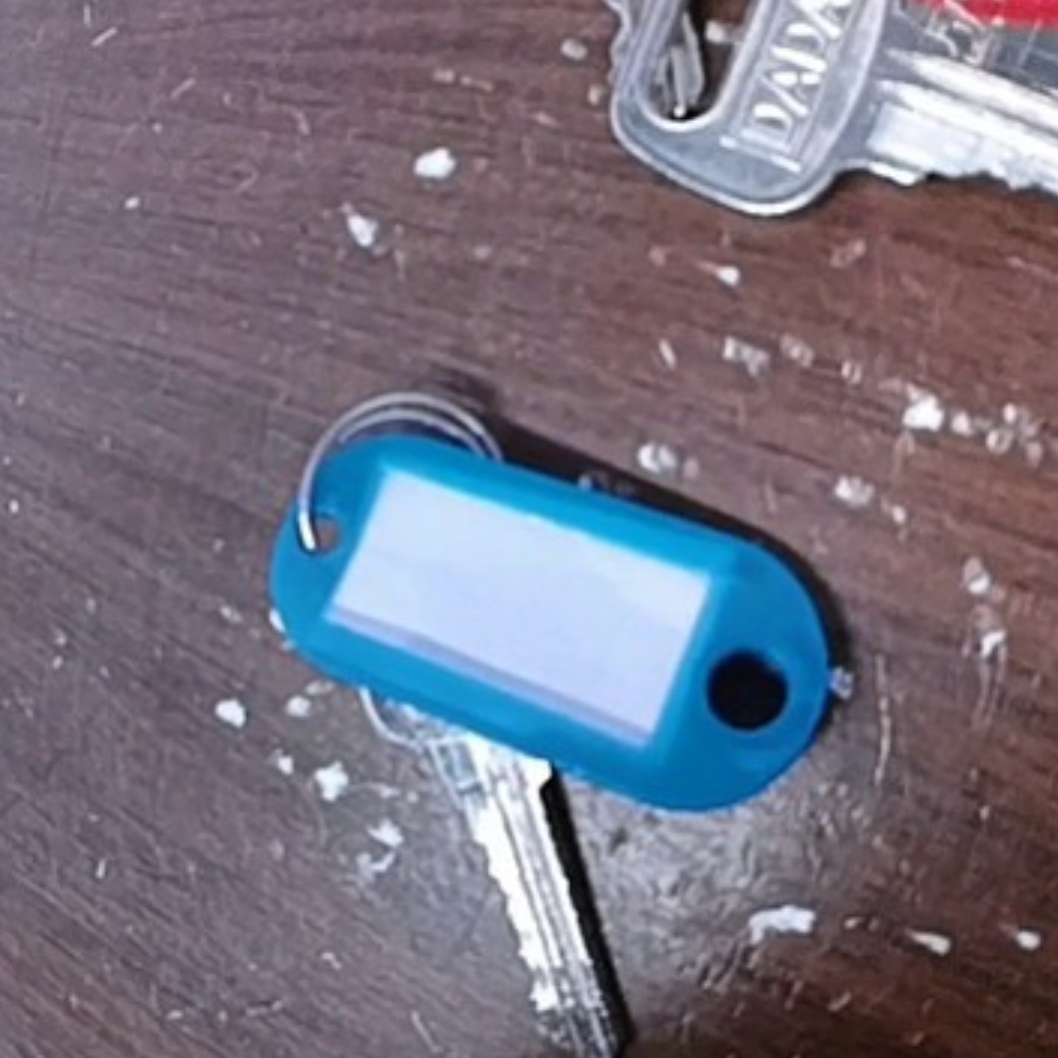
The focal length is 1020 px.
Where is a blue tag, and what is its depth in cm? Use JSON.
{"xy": [606, 636], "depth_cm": 8.0}
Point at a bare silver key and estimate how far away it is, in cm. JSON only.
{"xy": [834, 88], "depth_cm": 6.6}
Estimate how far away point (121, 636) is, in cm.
11.6
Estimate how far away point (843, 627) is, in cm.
7.6
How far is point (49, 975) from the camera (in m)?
0.136
